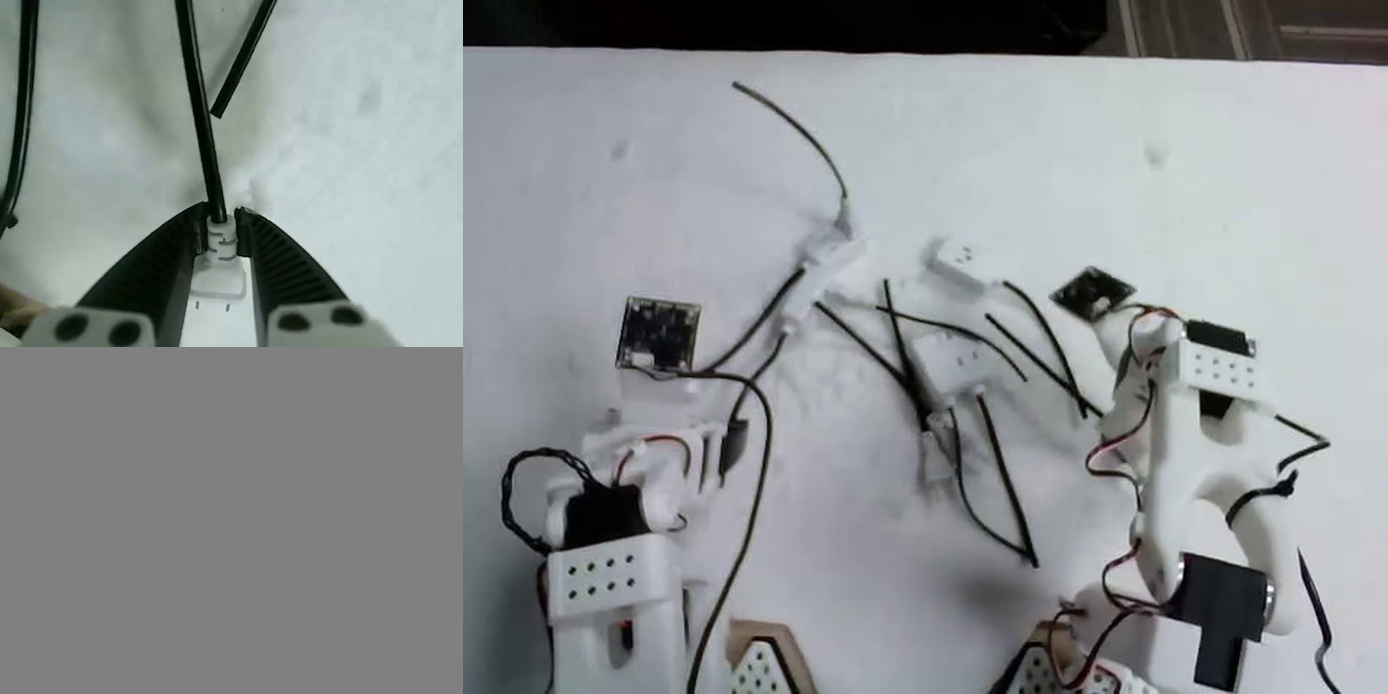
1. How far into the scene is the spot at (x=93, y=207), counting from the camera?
Approximately 14.8 cm.
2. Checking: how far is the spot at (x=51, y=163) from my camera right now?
The spot at (x=51, y=163) sits about 13.8 cm away.
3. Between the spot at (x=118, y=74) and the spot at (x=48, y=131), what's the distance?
About 3.8 cm, straight-line.
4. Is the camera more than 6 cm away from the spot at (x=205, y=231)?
Yes
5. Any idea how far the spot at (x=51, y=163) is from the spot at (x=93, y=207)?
That's roughly 2.6 cm.
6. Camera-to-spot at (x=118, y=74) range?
Maybe 12.3 cm.
